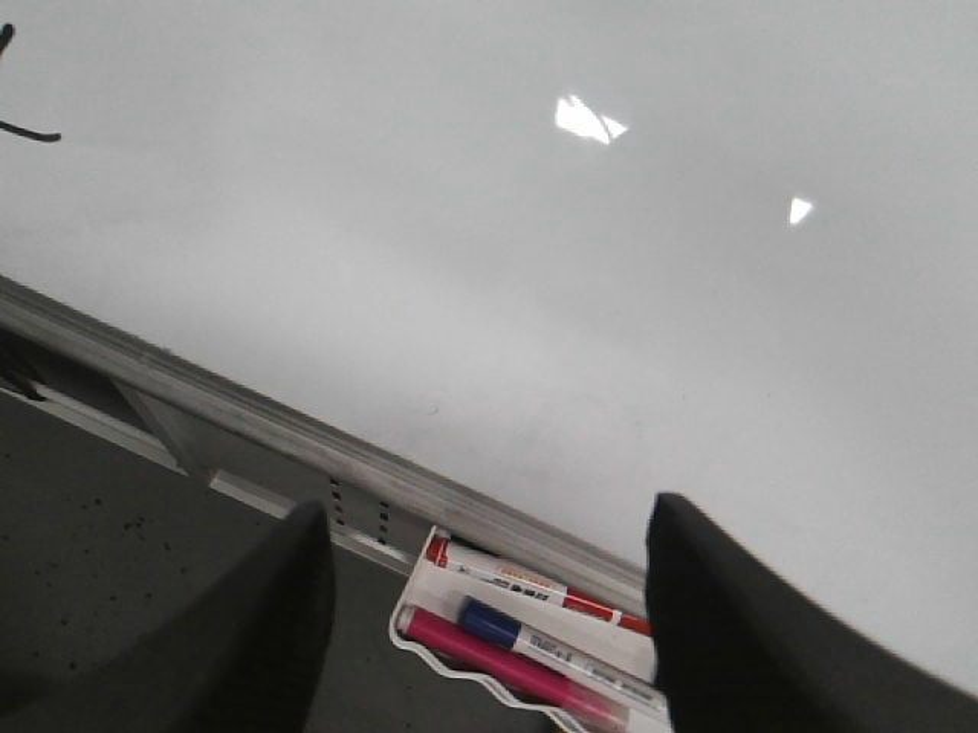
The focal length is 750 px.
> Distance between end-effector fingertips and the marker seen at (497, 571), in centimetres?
32.1 centimetres
